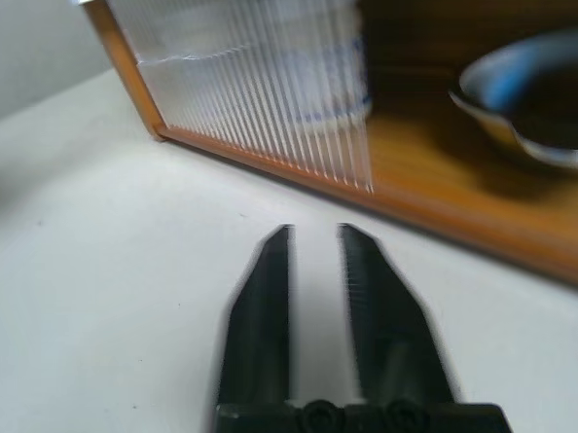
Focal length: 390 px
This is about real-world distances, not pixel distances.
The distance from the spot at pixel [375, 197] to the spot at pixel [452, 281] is 6 centimeters.
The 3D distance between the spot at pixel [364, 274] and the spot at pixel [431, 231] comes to 12 centimeters.
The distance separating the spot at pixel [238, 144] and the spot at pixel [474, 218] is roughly 18 centimeters.
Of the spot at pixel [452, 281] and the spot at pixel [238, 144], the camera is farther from the spot at pixel [238, 144].
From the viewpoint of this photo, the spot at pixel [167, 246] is 25 centimeters away.
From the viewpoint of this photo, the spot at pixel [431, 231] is 20 centimeters away.
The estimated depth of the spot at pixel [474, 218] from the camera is 19 centimeters.
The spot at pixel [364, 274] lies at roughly 9 centimeters from the camera.
